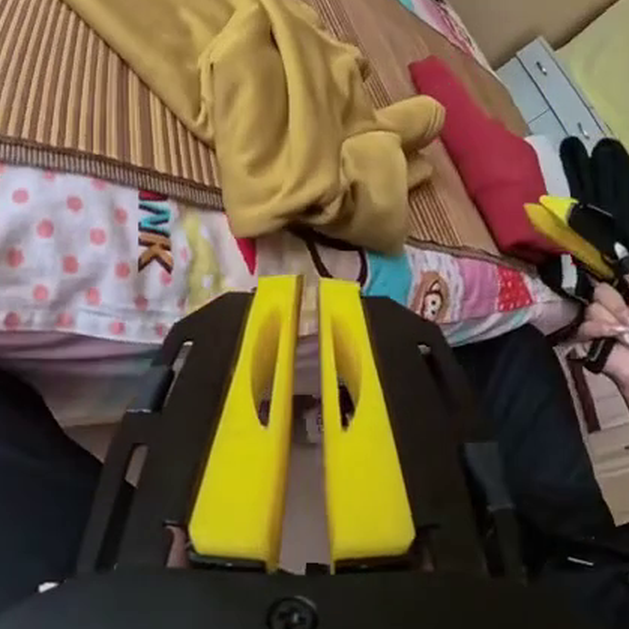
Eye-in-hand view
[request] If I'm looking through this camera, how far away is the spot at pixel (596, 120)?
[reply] It's 199.3 cm away.
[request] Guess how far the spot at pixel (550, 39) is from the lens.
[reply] Roughly 223.4 cm from the viewpoint.
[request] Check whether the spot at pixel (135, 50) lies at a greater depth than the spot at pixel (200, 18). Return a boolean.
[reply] False
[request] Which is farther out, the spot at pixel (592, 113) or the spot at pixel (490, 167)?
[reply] It's the spot at pixel (592, 113).
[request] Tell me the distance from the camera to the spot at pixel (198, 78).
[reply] Roughly 32.2 cm from the viewpoint.
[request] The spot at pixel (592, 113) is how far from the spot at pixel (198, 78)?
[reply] I'd say 260.9 cm.
